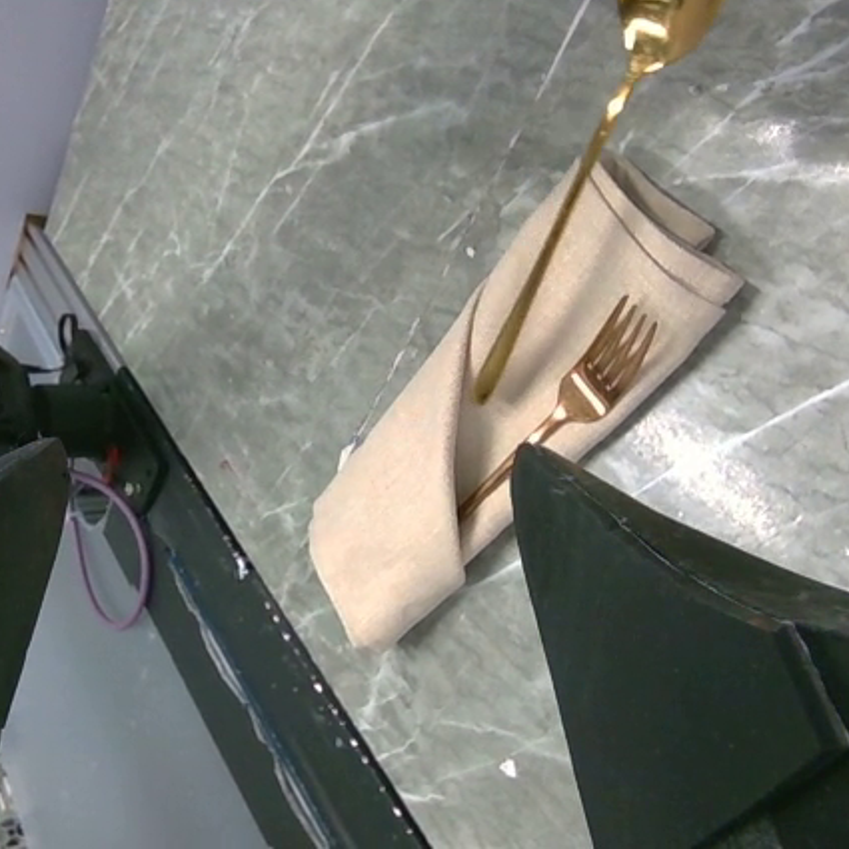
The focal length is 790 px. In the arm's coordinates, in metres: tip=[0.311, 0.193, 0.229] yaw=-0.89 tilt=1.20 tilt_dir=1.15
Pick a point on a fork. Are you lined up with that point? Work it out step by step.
Fork: pixel (606, 370)
Spot straight below the gripper: (755, 455)
Offset right in the picture ≈ -0.046 m
Offset up in the picture ≈ 0.034 m
Picture right, in the arm's axes = (cos(yaw), sin(yaw)) = (cos(-0.89), sin(-0.89)) = (0.629, -0.777)
Picture up, in the arm's axes = (-sin(yaw), cos(yaw)) = (0.777, 0.629)
Move = offset right × picture right + offset up × picture up = -0.046 × (0.629, -0.777) + 0.034 × (0.777, 0.629) = (-0.003, 0.057) m
Target = tip + move = (0.311, 0.193) + (-0.003, 0.057) = (0.308, 0.250) m
Length of the move = √((-0.003)² + 0.057²) = 0.057 m
Lined up (within 0.02 m)? 0.057 ≥ 0.02, so no
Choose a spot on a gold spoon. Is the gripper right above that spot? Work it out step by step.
Gold spoon: pixel (668, 14)
Spot straight below the gripper: (755, 455)
Offset right in the picture ≈ 0.018 m, after correcting for the viewing angle (in raw pixels, the point is left of the landing spot)
Offset up in the picture ≈ 0.130 m
Picture right, in the arm's axes = (cos(yaw), sin(yaw)) = (cos(-0.89), sin(-0.89)) = (0.629, -0.777)
Picture up, in the arm's axes = (-sin(yaw), cos(yaw)) = (0.777, 0.629)
Move = offset right × picture right + offset up × picture up = 0.018 × (0.629, -0.777) + 0.130 × (0.777, 0.629) = (0.112, 0.068) m
Target = tip + move = (0.311, 0.193) + (0.112, 0.068) = (0.423, 0.261) m
Length of the move = √(0.112² + 0.068²) = 0.131 m
Lined up (within 0.02 m)? 0.131 ≥ 0.02, so no
